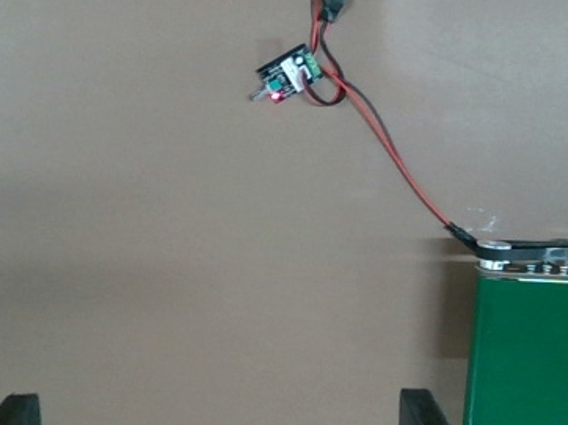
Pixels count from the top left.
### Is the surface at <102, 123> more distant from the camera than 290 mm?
yes

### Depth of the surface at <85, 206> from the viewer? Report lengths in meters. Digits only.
0.551

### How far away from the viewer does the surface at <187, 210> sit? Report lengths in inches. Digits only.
22.0

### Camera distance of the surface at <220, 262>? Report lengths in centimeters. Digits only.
56.9

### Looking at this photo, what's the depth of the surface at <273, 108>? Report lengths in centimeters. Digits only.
54.8

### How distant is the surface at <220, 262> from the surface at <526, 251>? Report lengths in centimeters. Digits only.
26.9

